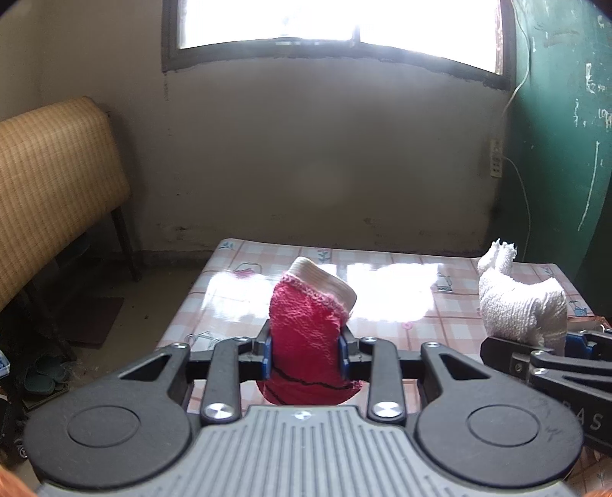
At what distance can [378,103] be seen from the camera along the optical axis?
909 mm

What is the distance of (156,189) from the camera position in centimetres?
106.7

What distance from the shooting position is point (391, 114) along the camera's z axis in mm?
930

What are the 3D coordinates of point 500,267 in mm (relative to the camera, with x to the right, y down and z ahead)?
(135, 4, 164)

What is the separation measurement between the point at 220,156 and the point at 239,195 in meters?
0.175

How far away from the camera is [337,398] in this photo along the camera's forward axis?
125 mm

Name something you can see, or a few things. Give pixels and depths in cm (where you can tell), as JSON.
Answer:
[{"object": "white sock", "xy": [520, 305], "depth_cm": 11.5}, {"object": "bright window", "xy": [337, 23]}, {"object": "cream cuff", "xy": [324, 284], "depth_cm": 13.2}, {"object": "checked table", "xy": [390, 283], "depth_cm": 51.6}]

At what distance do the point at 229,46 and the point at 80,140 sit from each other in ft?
1.982

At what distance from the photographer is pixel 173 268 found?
123.4 cm

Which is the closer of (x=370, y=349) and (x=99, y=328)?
(x=370, y=349)

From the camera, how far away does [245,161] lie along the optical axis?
1.024 meters

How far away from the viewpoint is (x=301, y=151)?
100.9cm

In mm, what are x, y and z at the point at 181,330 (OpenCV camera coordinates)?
(-191, 106, 402)

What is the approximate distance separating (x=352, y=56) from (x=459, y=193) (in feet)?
2.350

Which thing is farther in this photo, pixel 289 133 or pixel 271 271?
pixel 289 133

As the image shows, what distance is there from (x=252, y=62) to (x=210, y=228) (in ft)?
2.292

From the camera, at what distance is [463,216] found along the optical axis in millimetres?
1146

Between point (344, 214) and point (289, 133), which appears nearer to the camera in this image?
point (289, 133)
